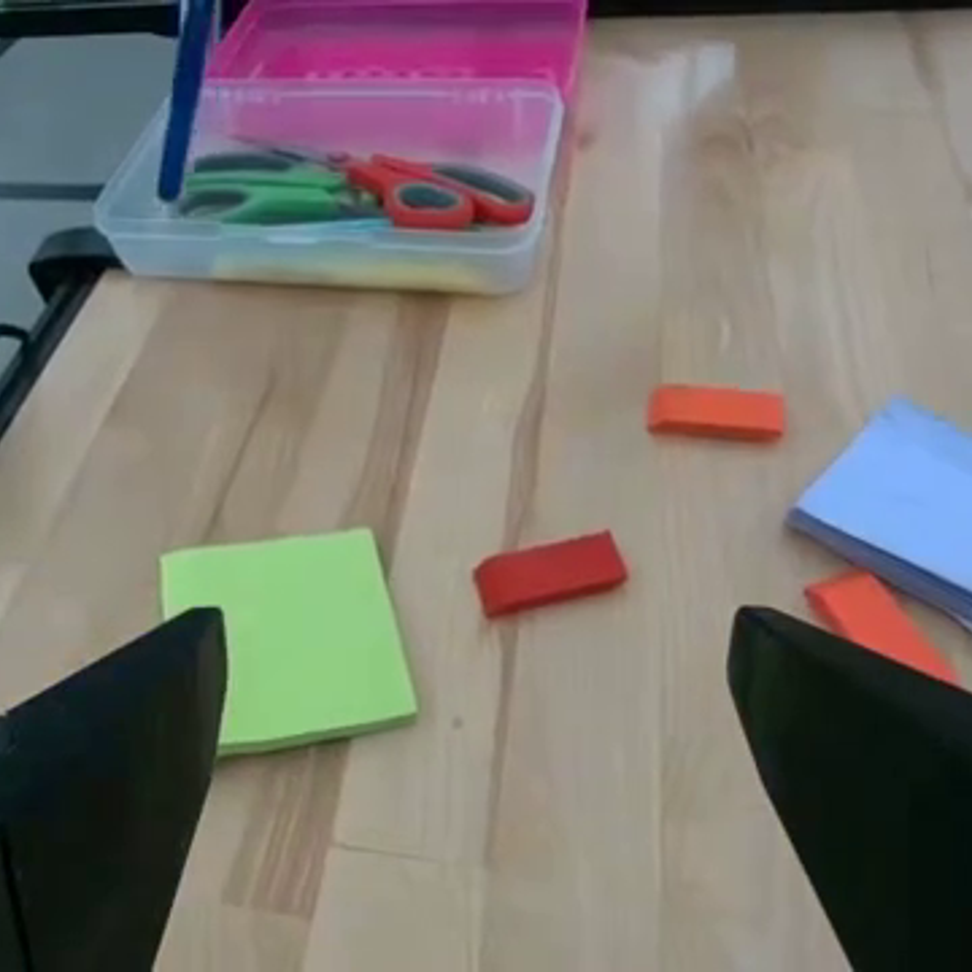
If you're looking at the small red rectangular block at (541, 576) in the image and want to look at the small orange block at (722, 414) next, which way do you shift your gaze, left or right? right
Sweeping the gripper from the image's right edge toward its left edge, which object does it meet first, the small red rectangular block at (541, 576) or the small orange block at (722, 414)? the small orange block
